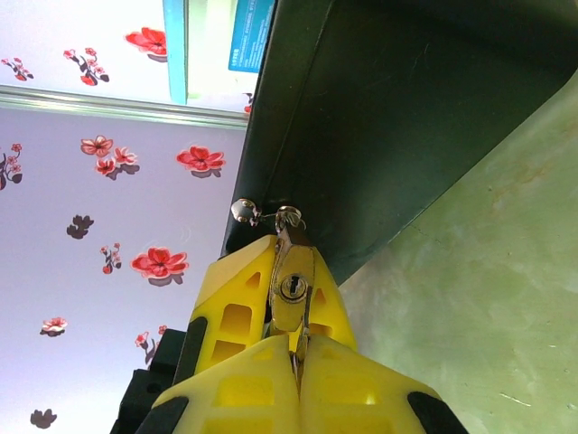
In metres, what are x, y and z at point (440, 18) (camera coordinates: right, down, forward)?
(0.043, -0.057, 0.100)

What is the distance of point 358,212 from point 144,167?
776 mm

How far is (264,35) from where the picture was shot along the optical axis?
0.370 metres

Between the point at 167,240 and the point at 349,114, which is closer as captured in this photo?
the point at 349,114

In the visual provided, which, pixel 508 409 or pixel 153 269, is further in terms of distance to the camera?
pixel 153 269

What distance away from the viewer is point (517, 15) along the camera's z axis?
98 millimetres

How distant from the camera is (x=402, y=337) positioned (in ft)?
0.836

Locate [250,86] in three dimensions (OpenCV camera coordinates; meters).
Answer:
(-0.052, -0.167, 0.448)

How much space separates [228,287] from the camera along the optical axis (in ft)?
0.398

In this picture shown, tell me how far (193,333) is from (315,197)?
8.4 cm

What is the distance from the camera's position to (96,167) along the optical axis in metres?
0.815

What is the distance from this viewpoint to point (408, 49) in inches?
4.15

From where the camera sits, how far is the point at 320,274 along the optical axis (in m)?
0.126

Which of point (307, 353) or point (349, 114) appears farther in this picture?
point (349, 114)

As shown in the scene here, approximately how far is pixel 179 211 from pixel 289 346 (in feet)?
2.607

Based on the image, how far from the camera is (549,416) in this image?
148 mm

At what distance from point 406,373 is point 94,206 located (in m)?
0.767
